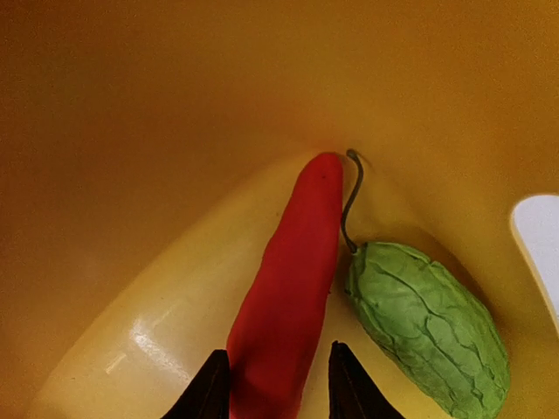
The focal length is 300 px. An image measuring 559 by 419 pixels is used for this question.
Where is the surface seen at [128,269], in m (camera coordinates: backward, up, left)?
(-0.111, -0.025, 0.058)

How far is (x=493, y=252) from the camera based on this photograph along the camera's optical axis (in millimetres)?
76

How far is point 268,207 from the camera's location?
0.115 meters

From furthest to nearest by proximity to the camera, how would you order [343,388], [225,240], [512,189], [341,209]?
[225,240]
[341,209]
[343,388]
[512,189]

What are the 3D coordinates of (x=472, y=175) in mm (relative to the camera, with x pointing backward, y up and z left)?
(-61, 8, -48)

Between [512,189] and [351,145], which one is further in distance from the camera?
[351,145]

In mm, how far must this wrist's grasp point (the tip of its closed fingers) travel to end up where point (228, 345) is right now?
17

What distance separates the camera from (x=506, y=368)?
8.8 centimetres

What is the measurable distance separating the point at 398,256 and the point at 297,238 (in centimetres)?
3.5

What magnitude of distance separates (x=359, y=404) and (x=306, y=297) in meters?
0.036

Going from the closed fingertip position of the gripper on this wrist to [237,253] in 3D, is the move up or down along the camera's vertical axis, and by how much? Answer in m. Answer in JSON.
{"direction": "up", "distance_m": 0.033}

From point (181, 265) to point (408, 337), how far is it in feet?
0.293

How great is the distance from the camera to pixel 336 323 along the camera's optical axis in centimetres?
12.0

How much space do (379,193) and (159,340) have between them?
0.113m

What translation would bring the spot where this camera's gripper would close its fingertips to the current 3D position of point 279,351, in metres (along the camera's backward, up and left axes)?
(0.010, 0.009, -0.001)

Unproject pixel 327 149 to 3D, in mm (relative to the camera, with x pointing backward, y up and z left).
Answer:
(-103, 20, -19)

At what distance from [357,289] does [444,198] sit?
0.132ft

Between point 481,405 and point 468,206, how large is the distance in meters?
0.090

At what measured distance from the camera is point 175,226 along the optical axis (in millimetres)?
111

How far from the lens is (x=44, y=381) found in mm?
119

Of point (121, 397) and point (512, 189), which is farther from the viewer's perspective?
point (121, 397)

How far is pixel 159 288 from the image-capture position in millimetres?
119

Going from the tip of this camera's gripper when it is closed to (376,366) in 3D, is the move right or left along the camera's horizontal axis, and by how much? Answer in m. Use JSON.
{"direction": "right", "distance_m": 0.048}

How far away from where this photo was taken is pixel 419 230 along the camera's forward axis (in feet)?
0.344

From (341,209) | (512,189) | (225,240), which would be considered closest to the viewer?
(512,189)

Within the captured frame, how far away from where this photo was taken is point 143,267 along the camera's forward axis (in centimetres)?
11.4

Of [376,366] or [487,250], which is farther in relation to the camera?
[376,366]
